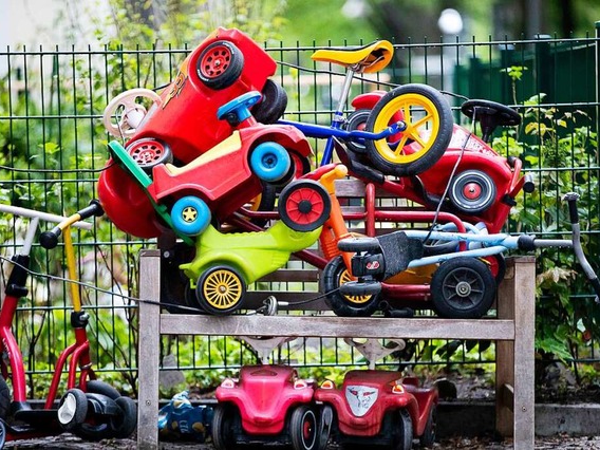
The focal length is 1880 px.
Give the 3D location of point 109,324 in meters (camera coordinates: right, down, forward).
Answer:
(-1.38, 0.72, 13.56)

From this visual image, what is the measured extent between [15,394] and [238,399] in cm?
119

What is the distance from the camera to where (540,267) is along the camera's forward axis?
11026mm

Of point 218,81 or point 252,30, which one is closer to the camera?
point 218,81

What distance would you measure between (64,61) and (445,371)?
4.06 m

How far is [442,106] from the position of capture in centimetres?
901

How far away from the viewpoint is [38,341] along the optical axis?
12989mm

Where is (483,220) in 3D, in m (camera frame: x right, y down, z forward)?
(0.93, -0.02, 9.53)

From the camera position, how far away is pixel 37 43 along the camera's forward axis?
22371 mm

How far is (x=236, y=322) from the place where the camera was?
917cm

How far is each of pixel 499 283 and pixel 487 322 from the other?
581 mm

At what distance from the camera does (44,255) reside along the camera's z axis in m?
12.5

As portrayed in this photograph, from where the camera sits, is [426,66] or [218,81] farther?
[426,66]

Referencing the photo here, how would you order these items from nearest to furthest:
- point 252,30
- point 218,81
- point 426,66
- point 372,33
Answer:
point 218,81, point 426,66, point 252,30, point 372,33

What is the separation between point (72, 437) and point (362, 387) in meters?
2.29

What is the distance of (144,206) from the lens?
366 inches

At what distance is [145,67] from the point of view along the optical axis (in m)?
13.5

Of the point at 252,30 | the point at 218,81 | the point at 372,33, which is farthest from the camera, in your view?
the point at 372,33

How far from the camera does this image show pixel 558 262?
36.5 feet

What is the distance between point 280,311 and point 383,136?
1614 mm

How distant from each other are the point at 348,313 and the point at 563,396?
264cm

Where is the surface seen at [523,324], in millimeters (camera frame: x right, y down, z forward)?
(1065, 476, 8934)
